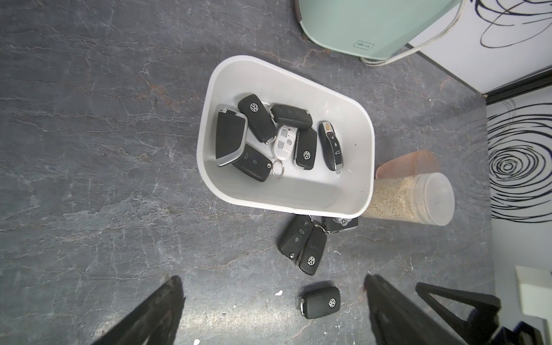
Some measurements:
Q1. From the wrist camera's point of view, how high or low is the car key at column 250, row 105 relative to the gripper's aim? Answer in a sentence.
A1. The TCP, moving up or down in the tool frame to center on the car key at column 250, row 105, needs to go 2 inches up.

Q2. Measure how far the white storage box at column 317, row 192 is from the gripper's fingertips. Answer in a sentence.
A2. The gap from the gripper tips to the white storage box at column 317, row 192 is around 9 inches.

Q3. State whether the car key at column 250, row 105 appears left or right of the gripper. Answer in a sentence.
A3. Aligning the TCP with the car key at column 250, row 105 requires a shift to the left.

Q4. find the forward offset of the car key at column 250, row 105 from the fingertips along the tool axis
Answer in a sentence.
A4. The forward offset of the car key at column 250, row 105 from the gripper's fingertips along the tool axis is 9 inches.

